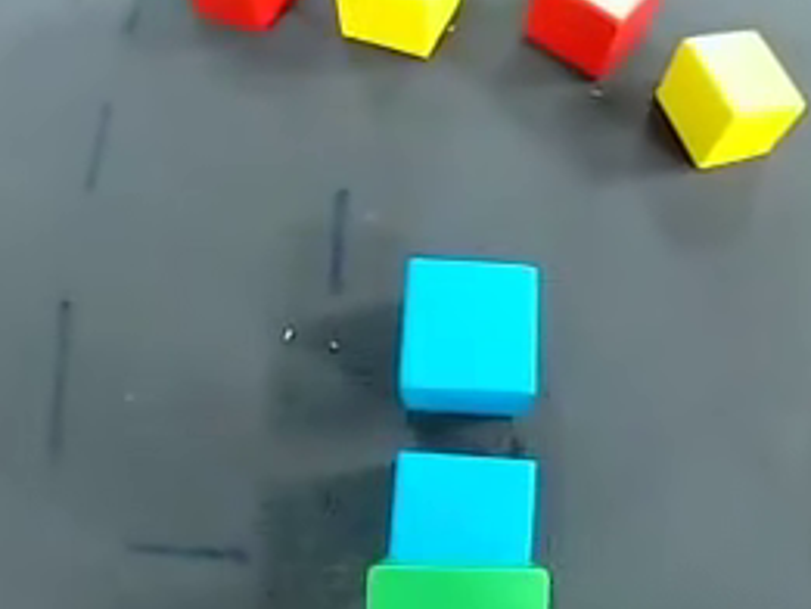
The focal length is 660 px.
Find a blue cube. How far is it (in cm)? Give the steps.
Pixel: (467, 309)
Endpoints: (403, 335), (536, 339)
Size in the image = √((536 − 403)² + (339 − 335)²) = 133 px
Real size ≈ 2.9 cm
Depth = focal length × real size ÷ size in the image = 660 × 2.9 ÷ 133 = 14.4 cm
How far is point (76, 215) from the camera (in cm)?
17.8
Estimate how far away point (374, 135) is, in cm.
18.5
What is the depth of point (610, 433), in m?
0.171
